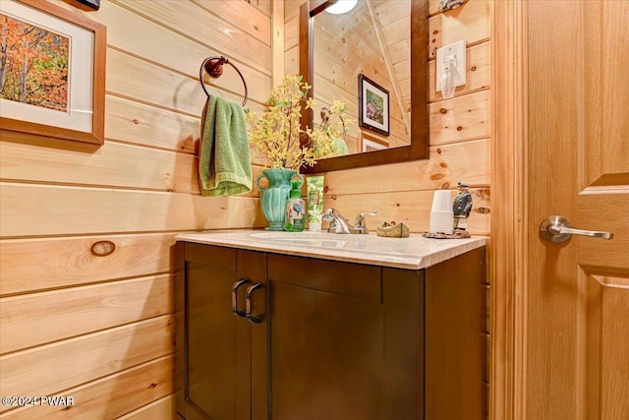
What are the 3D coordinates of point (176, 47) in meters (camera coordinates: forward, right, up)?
(1.11, -0.50, 0.59)

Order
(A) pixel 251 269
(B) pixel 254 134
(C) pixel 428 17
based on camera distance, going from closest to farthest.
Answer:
(A) pixel 251 269, (C) pixel 428 17, (B) pixel 254 134

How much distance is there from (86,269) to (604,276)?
142cm

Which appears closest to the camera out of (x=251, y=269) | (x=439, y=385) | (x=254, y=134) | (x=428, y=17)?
(x=439, y=385)

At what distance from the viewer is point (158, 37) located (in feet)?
3.47

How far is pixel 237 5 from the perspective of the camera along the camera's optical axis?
132 cm

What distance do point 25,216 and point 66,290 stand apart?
0.74 ft

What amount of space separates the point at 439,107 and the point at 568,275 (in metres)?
0.61

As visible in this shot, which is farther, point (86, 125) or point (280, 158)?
point (280, 158)

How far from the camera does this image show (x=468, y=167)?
94cm

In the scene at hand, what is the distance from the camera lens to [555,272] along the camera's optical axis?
83 centimetres

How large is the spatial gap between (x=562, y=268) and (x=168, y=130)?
1302 mm

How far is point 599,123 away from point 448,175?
38 cm

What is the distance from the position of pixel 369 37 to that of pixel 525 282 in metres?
1.03

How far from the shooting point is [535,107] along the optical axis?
844 mm

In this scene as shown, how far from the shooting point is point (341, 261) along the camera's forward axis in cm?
60

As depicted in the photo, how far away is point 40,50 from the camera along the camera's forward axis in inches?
31.9

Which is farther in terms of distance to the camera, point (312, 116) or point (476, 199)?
point (312, 116)

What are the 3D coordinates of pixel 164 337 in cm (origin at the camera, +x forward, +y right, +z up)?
(107, -53, -45)

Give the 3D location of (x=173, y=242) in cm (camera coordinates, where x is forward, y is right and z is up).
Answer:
(110, -51, -12)

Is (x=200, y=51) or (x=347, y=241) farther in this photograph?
(x=200, y=51)

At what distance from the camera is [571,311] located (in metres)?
0.81

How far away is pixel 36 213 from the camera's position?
809 millimetres
